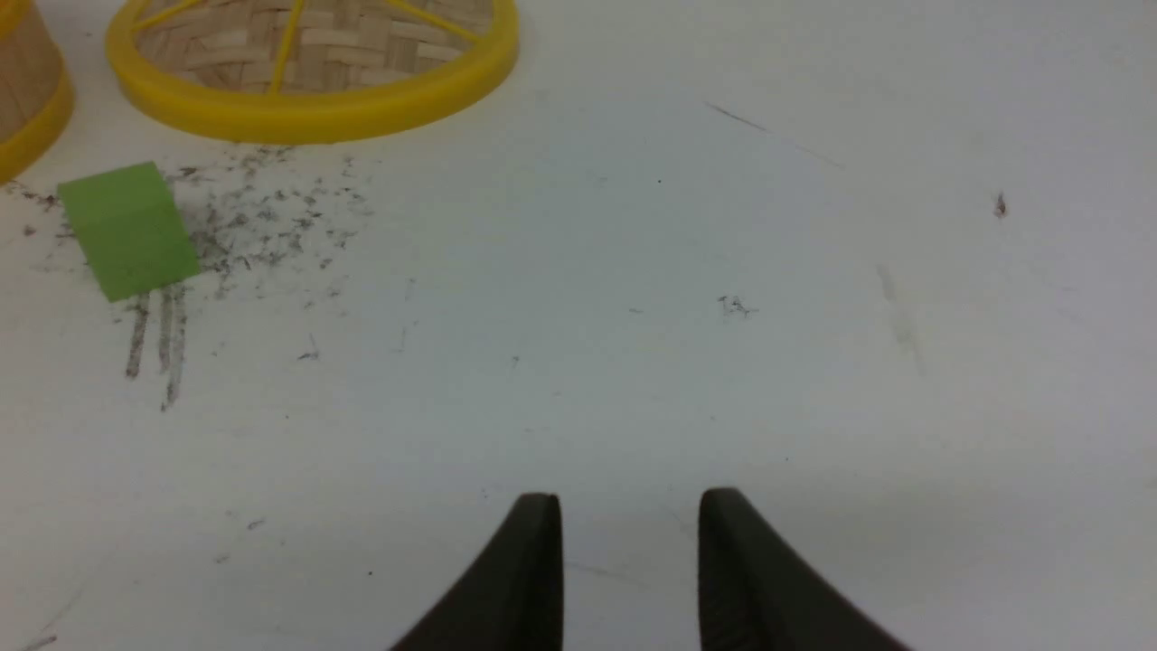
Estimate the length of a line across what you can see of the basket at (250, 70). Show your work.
Real size ≈ 19.3 cm
Edges: (116, 71), (508, 71)
Apparent size = 508 − 116 = 392 px
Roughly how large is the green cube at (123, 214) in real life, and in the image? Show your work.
Real size ≈ 4.5 cm
Edges: (106, 173), (154, 288)
Apparent size = √((154 − 106)² + (288 − 173)²) = 125 px
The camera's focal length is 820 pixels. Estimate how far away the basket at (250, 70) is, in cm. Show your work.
Depth = focal length × real size ÷ apparent size = 820 × 19.3 ÷ 392 = 40.4 cm
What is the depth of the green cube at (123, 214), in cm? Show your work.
Depth = focal length × real size ÷ apparent size = 820 × 4.5 ÷ 125 = 29.5 cm
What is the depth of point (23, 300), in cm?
30.8
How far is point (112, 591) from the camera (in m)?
0.226
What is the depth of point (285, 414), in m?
0.273
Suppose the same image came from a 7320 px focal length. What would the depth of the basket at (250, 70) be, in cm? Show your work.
Depth = focal length × real size ÷ apparent size = 7320 × 19.3 ÷ 392 = 360.4 cm
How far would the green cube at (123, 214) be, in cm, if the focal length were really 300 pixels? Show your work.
Depth = focal length × real size ÷ apparent size = 300 × 4.5 ÷ 125 = 10.8 cm
